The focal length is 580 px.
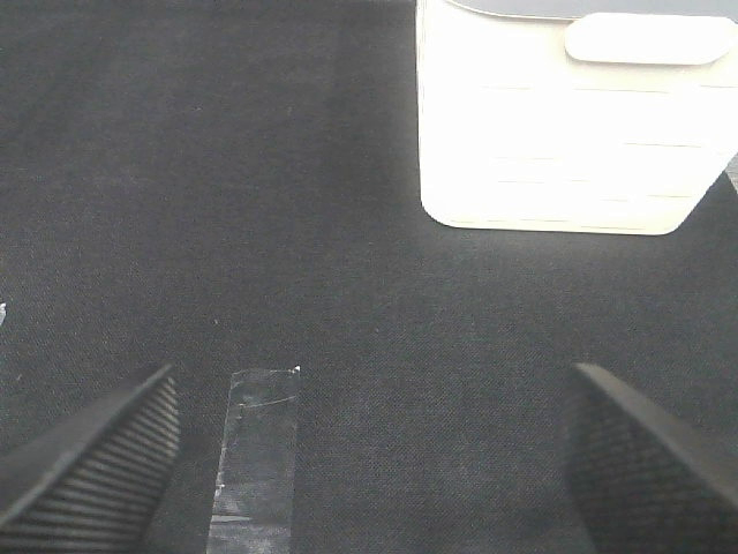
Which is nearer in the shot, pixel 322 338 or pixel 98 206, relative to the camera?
pixel 322 338

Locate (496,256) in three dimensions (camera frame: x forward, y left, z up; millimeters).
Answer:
(460, -101, 0)

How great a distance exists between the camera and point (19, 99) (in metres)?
0.571

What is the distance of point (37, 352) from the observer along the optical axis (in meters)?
0.395

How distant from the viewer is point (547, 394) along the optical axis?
0.385 m

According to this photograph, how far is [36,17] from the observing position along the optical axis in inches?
26.33

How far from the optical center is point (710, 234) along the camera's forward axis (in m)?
0.479

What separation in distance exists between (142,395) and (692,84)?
1.173ft

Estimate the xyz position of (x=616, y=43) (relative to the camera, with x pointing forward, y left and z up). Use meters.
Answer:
(0.316, -0.134, 0.116)

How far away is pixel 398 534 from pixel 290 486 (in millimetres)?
68

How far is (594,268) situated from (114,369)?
0.359 m

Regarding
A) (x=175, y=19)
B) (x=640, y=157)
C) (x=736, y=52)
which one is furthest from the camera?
(x=175, y=19)

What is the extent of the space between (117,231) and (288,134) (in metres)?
0.178

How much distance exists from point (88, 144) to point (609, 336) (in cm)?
47.1

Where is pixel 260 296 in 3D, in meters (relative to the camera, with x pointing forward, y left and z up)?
(0.429, 0.081, -0.029)

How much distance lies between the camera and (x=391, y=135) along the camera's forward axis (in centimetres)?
55.3

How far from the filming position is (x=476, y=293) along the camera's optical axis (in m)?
0.435

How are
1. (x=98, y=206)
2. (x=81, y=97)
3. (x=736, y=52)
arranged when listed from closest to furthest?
1. (x=736, y=52)
2. (x=98, y=206)
3. (x=81, y=97)

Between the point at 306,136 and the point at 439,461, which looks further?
the point at 306,136

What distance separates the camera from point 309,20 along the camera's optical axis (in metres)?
0.682

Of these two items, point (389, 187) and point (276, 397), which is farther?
point (389, 187)

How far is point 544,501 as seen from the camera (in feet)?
1.120

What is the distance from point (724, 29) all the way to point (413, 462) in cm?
29.6
